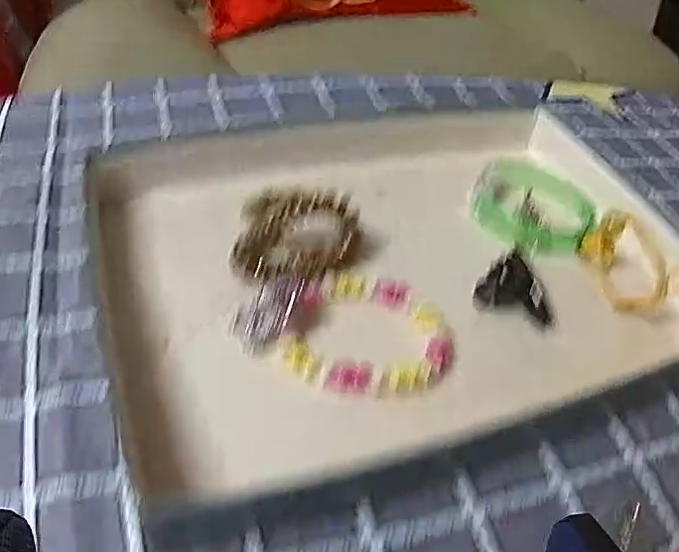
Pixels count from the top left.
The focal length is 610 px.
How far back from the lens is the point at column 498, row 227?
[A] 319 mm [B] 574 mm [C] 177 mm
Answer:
[A] 319 mm
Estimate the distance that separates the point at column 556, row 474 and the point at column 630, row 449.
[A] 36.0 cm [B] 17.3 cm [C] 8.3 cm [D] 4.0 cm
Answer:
[D] 4.0 cm
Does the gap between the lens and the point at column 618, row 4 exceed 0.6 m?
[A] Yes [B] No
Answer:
[A] Yes
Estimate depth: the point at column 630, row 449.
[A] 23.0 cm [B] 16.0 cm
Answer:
[A] 23.0 cm
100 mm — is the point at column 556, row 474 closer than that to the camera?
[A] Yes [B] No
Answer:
[B] No
